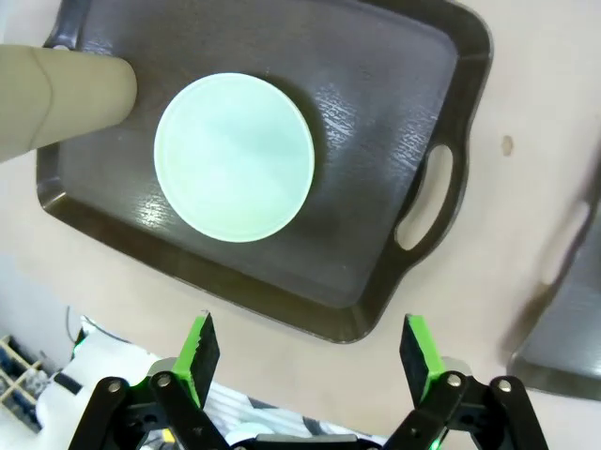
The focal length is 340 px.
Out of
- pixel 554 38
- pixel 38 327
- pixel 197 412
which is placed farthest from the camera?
pixel 38 327

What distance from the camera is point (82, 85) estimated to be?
186 millimetres

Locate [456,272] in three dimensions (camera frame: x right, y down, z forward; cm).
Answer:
(13.4, 3.5, 27.3)

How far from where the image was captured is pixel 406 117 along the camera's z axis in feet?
0.77

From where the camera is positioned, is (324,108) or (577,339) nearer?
(324,108)

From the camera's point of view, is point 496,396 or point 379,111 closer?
point 496,396

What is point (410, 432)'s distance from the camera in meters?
0.07

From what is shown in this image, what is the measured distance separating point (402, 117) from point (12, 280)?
275.0 cm

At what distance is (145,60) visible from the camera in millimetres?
256

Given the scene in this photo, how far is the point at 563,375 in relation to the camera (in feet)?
0.91

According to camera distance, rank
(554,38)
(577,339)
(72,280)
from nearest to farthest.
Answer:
(554,38)
(577,339)
(72,280)

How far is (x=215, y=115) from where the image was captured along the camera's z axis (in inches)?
8.66

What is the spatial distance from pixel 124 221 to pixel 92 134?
0.10 metres

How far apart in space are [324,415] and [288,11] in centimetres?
41.5

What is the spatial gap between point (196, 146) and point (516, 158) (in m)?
0.24

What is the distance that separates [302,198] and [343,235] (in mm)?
73

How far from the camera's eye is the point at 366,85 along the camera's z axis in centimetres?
23.3

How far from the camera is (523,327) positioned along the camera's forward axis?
277 mm

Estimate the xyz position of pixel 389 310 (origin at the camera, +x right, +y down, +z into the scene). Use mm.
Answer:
(80, 72, 300)

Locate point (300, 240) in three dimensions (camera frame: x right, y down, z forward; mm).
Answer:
(0, 7, 288)

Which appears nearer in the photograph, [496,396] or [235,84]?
[496,396]

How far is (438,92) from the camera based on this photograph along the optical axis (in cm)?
22.5

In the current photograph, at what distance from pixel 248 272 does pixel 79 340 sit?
1.773ft
